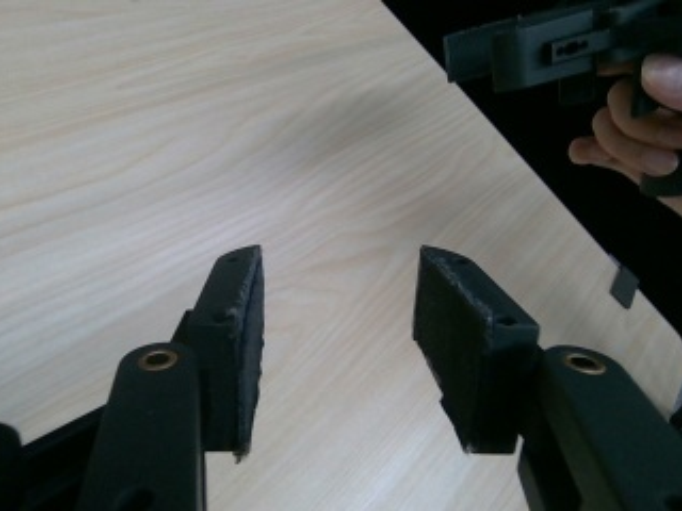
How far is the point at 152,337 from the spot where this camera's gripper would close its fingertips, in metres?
0.15

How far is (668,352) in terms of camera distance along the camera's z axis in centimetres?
42.1

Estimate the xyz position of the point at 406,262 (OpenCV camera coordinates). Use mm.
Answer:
(44, 5, 328)

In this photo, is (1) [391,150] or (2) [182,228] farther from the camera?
(1) [391,150]

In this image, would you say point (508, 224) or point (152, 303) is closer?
point (152, 303)

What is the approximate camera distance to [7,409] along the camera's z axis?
0.18 m

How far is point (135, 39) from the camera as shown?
1.005ft

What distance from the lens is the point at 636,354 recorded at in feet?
1.31

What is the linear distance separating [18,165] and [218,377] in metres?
0.23

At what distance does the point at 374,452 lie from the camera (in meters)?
0.25

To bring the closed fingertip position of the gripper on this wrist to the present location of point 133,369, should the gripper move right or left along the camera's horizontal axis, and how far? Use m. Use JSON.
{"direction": "left", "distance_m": 0.030}

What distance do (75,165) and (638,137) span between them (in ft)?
1.00

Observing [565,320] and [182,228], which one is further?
[565,320]

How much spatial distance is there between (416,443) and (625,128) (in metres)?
0.20

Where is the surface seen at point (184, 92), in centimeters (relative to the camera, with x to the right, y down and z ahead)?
(-10.7, -11.1, 30.5)

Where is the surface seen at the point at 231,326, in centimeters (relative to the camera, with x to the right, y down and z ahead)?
(-1.8, 1.1, 7.2)

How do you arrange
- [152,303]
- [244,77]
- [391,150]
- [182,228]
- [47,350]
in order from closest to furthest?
[47,350] < [152,303] < [182,228] < [244,77] < [391,150]

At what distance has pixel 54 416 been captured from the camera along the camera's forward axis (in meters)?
0.19

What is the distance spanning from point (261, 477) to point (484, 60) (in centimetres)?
24.0

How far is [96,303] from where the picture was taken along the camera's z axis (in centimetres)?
21.9

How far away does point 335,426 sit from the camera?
24.9cm

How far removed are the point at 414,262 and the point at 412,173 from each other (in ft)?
0.27

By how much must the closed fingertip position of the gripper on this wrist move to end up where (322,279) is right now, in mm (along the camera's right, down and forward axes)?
(-11, 8, 175)

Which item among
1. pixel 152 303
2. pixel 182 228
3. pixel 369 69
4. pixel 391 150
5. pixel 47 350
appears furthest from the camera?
pixel 369 69

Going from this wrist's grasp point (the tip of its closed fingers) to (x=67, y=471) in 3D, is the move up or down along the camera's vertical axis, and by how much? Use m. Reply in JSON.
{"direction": "down", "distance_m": 0.022}

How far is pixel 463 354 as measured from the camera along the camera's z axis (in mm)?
81

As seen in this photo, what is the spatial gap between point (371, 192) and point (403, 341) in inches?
4.43
